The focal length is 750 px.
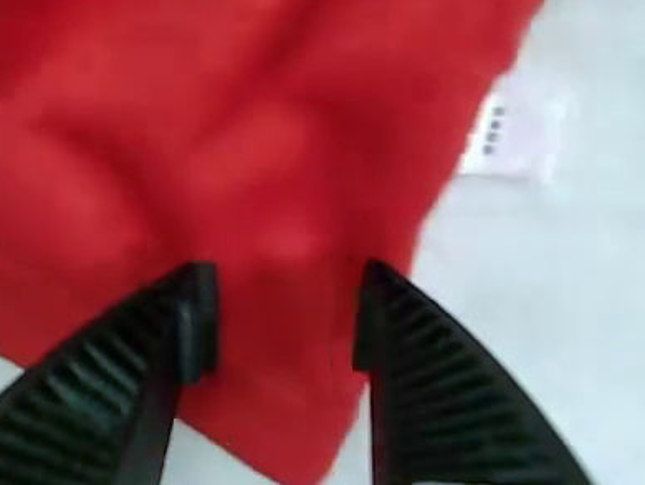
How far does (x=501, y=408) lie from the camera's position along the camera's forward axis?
0.320 feet

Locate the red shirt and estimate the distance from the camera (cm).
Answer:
(57, 32), 12.2 cm

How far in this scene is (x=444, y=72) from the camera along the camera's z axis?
0.392ft

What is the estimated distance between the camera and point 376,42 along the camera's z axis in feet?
0.386

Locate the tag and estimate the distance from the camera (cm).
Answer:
(510, 131), 12.5 cm

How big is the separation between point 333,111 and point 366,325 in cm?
3.5

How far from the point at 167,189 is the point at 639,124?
7.8 centimetres

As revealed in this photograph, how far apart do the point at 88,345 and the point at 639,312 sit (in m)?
0.092

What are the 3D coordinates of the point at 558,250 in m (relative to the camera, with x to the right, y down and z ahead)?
(0.040, 0.001, 0.132)

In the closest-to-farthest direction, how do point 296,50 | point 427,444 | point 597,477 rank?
point 427,444
point 296,50
point 597,477

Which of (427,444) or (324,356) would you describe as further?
(324,356)

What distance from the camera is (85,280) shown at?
0.137 meters

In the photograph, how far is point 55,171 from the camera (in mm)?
129

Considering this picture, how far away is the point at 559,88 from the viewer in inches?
4.81

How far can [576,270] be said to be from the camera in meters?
0.134

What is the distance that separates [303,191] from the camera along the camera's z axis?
0.129 m

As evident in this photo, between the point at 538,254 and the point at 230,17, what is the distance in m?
0.066

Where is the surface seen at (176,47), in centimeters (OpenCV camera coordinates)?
(-2.4, -3.2, 12.1)
